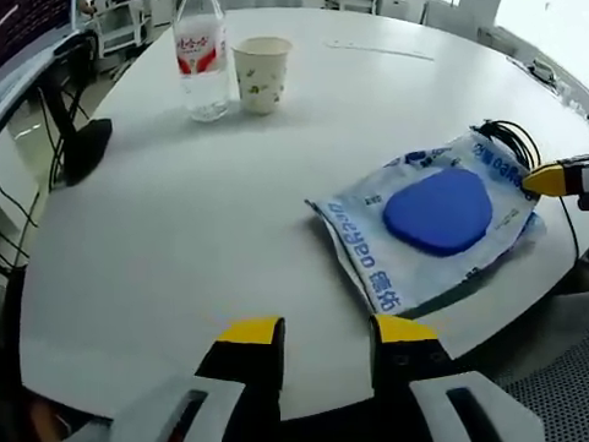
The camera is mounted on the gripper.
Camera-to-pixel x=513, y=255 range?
Its depth is about 18.2 cm.
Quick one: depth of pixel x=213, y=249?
18.4 cm or so.
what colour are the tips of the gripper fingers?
yellow
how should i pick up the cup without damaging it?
grip it gently around the sides so it doesn't get crushed or tip over.
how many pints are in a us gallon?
8 pints
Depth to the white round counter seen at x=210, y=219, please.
Estimated at 19.9 cm.
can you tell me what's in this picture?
a white table with a printed wipes-style packet, a plastic bottle and a patterned cup on it, with yellow-tipped black gripper fingers at the bottom edge.
